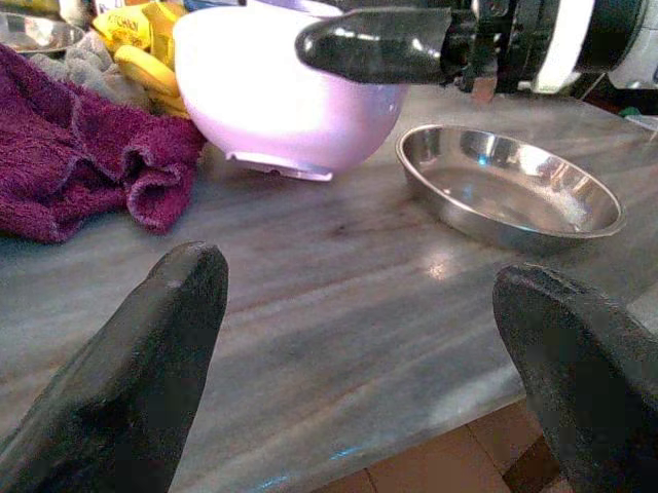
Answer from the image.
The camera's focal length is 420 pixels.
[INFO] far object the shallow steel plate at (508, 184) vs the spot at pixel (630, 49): shallow steel plate at (508, 184)
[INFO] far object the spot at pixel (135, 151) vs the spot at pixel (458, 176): spot at pixel (458, 176)
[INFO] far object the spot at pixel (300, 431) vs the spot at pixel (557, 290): spot at pixel (300, 431)
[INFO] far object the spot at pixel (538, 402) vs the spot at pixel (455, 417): spot at pixel (455, 417)
